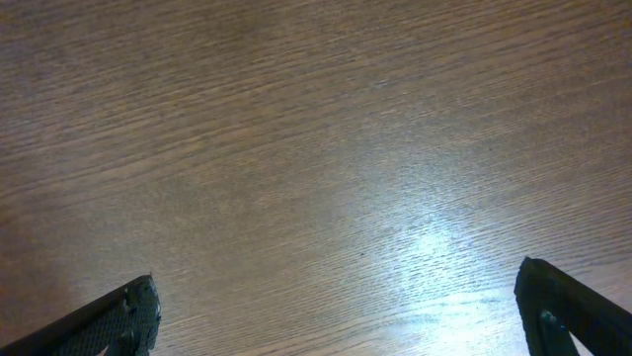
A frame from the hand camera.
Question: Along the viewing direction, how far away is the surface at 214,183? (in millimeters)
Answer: ~193 mm.

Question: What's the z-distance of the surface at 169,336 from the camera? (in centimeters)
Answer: ~22.1 cm.

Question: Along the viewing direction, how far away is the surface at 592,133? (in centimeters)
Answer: ~21.2 cm.

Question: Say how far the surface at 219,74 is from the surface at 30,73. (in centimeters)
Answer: ~9.6 cm.

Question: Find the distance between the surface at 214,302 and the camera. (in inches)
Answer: ~8.5 in.

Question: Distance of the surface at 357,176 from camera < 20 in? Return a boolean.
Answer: True

